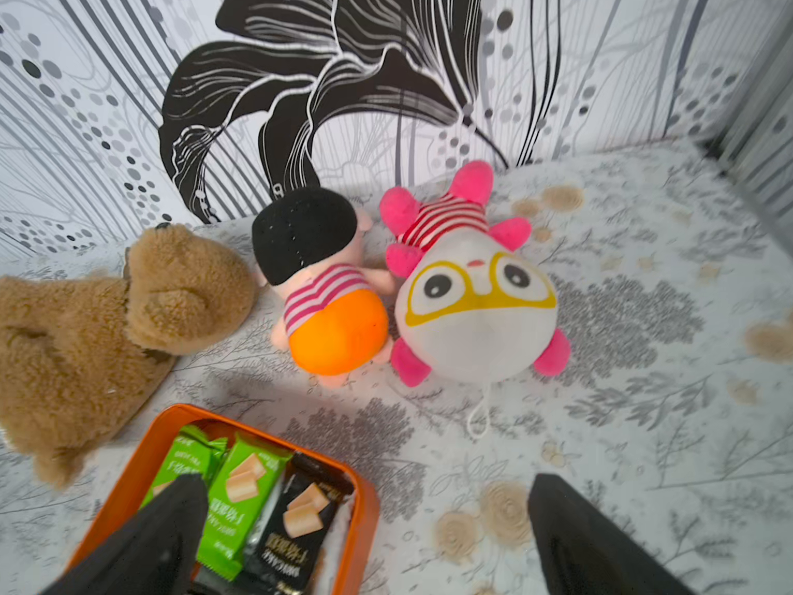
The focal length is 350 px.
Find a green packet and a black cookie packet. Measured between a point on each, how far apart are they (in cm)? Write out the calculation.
Green packet: at (253, 466), depth ≈ 26.6 cm
Black cookie packet: at (281, 561), depth ≈ 23.8 cm
Offset in the image plane ≈ 5.5 cm
Depth offset = 26.6 − 23.8 = 2.8 cm
Straight-line distance = √(offset in the image plane² + depth offset²) = √(5.5² + 2.8²) = 6.2 cm
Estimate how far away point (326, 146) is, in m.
0.421
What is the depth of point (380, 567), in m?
0.247
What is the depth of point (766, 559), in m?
0.209
